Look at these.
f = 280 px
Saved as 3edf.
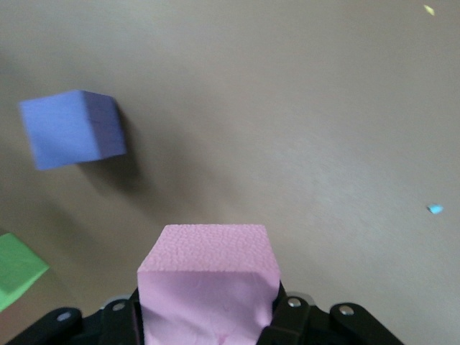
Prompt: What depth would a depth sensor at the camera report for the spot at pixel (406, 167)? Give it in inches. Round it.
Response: 11

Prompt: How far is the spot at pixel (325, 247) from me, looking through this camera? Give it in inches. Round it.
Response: 12

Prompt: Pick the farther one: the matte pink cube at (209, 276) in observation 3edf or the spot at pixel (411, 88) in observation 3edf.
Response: spot at pixel (411, 88) in observation 3edf

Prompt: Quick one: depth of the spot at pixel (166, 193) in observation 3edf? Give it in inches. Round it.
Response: 12

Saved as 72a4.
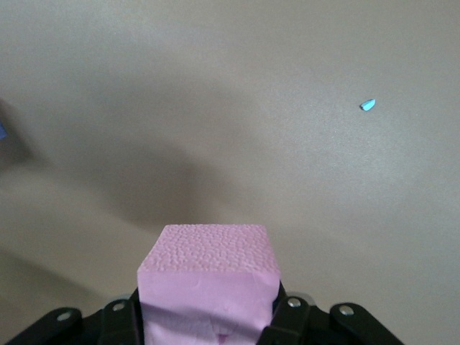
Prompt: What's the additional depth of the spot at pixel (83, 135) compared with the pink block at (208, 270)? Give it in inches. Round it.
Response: 6

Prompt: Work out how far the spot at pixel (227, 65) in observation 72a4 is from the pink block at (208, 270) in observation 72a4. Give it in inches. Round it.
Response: 7

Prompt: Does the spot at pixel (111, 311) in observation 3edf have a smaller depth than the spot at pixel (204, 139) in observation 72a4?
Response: Yes

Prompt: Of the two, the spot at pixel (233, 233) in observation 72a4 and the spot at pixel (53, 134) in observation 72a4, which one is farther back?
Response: spot at pixel (53, 134) in observation 72a4

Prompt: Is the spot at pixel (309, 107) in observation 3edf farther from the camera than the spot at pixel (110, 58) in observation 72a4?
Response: Yes

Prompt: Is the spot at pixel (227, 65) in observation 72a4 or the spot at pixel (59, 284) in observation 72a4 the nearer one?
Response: spot at pixel (227, 65) in observation 72a4

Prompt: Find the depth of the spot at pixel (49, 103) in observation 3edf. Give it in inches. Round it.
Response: 9

